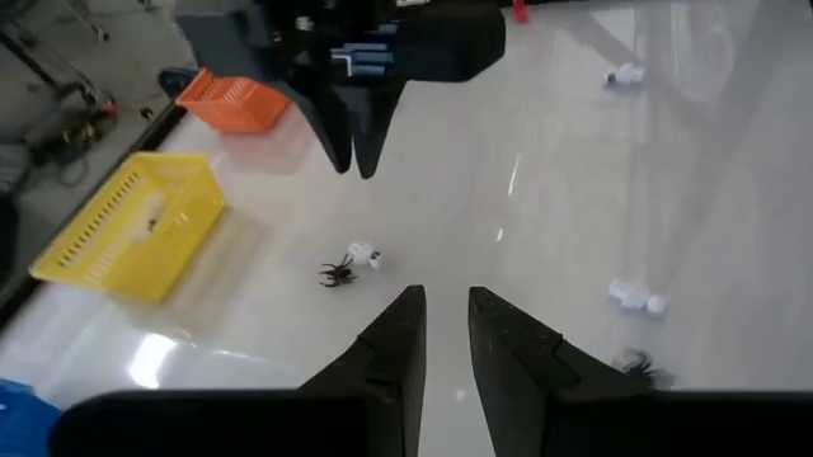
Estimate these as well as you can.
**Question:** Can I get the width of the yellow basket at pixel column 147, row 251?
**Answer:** 6.7 inches.

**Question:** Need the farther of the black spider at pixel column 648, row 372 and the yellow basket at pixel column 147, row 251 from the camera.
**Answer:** The yellow basket.

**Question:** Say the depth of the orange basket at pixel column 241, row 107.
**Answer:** 18.0 inches.

